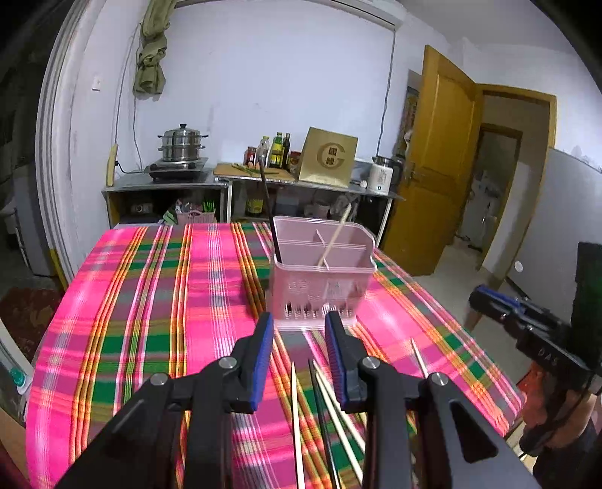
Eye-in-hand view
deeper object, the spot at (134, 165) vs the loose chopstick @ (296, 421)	spot at (134, 165)
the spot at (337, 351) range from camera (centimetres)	8.7
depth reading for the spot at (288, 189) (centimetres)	153.4
